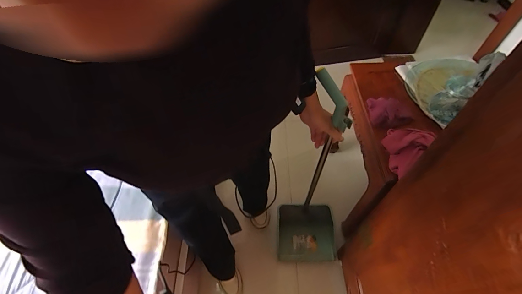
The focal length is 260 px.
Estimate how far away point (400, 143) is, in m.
0.790
